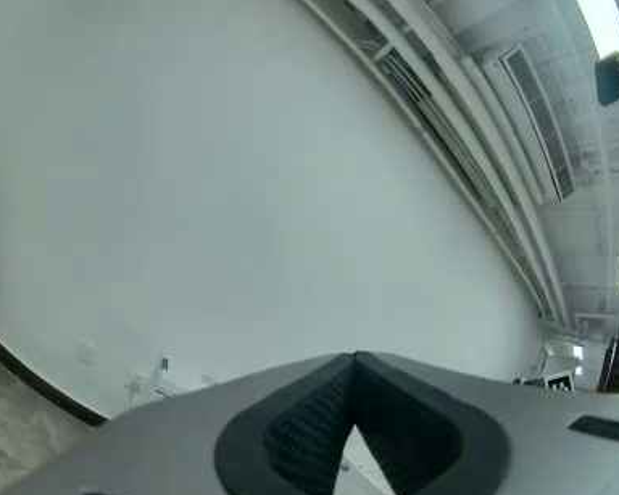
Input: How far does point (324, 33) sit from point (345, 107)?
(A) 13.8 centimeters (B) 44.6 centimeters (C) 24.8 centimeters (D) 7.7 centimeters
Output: (B)
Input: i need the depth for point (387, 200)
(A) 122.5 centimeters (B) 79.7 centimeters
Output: (A)
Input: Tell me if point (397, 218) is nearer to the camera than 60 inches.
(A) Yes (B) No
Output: (A)
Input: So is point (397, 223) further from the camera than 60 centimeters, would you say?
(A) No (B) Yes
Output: (B)
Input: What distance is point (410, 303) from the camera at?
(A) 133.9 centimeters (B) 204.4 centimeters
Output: (A)
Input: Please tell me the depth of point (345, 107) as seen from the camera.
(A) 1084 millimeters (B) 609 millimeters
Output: (A)
